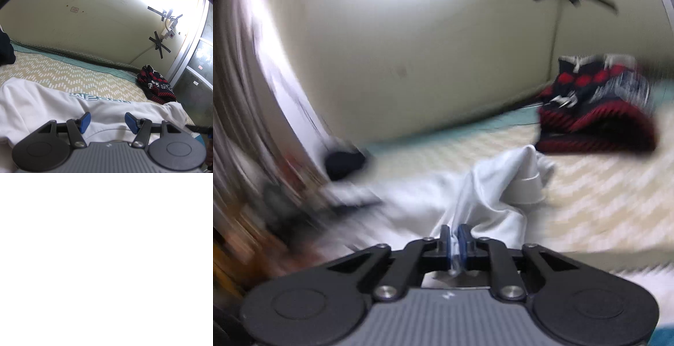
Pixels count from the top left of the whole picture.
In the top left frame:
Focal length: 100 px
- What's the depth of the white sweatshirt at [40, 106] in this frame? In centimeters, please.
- 13.1cm
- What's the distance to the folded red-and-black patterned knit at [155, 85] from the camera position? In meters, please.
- 0.413m
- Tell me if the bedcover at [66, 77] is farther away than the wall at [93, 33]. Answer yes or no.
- no
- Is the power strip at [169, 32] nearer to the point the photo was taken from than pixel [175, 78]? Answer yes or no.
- yes
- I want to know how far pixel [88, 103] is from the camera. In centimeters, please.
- 17.8cm
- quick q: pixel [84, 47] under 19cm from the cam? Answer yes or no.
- no
